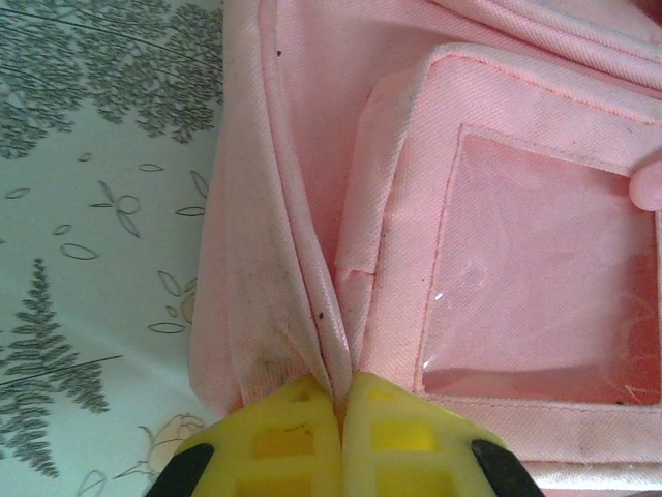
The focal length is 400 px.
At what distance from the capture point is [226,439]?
0.217 ft

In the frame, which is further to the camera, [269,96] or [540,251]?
[540,251]

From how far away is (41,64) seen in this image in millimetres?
127

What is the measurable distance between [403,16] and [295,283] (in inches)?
4.62

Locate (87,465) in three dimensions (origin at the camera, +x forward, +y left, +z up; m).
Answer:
(0.117, 0.072, -0.063)

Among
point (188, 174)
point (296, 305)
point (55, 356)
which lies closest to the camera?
point (296, 305)

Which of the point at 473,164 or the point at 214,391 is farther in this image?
the point at 473,164

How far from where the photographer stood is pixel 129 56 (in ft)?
0.461

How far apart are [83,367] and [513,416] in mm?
135

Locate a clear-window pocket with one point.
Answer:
(539, 269)

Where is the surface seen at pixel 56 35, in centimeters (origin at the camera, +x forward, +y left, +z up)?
(13.0, 9.1, 7.0)

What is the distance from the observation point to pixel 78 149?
5.04 inches

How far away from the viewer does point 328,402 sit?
0.078 meters

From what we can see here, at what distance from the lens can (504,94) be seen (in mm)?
145

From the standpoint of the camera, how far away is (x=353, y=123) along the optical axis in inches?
5.68

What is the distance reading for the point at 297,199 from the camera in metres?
0.102

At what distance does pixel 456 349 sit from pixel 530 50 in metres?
0.129

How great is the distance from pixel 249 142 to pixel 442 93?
0.065 m
